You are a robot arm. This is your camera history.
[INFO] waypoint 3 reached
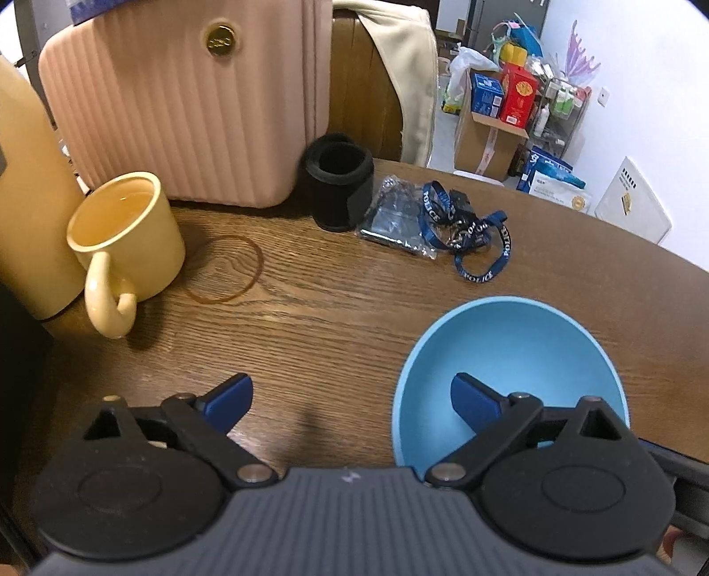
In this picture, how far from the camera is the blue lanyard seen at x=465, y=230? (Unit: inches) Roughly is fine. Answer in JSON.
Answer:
{"estimate_in": 12}
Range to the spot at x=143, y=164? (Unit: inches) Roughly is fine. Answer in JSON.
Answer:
{"estimate_in": 11}
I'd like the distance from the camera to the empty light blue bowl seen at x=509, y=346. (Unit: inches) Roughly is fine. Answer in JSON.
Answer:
{"estimate_in": 8}
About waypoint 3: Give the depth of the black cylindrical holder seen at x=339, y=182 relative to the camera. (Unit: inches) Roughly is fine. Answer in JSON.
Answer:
{"estimate_in": 10}
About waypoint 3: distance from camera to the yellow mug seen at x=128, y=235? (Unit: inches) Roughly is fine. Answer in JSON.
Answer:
{"estimate_in": 8}
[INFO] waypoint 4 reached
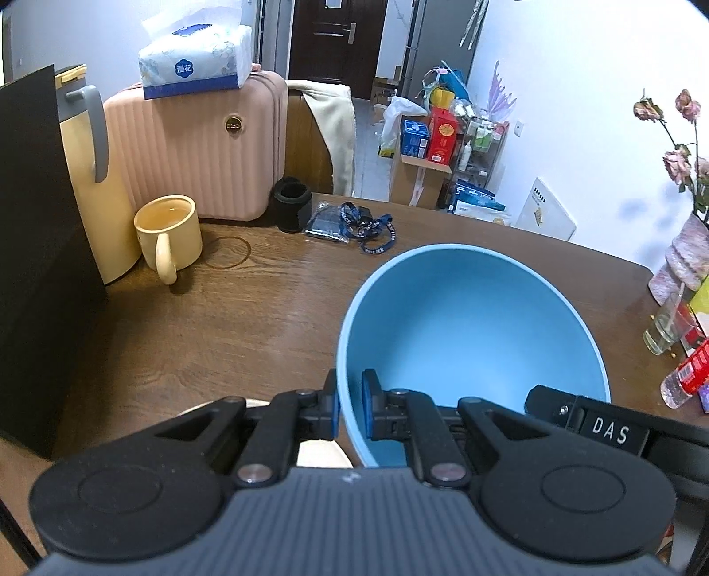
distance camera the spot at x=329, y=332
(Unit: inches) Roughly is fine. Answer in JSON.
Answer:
{"estimate_in": 16}
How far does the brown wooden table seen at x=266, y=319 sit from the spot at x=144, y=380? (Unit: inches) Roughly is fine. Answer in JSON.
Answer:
{"estimate_in": 7}
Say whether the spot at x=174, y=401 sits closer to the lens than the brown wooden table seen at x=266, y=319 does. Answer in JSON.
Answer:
{"estimate": true}
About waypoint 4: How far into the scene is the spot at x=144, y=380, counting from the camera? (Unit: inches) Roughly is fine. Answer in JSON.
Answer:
{"estimate_in": 13}
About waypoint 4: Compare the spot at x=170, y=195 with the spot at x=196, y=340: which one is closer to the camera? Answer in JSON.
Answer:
{"estimate": "spot at x=196, y=340"}
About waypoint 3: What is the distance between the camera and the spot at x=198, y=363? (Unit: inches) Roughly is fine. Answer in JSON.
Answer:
{"estimate_in": 9}
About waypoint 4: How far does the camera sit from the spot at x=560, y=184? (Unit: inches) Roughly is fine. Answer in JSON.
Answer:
{"estimate_in": 47}
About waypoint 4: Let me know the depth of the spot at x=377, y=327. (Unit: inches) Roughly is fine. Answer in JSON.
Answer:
{"estimate_in": 7}
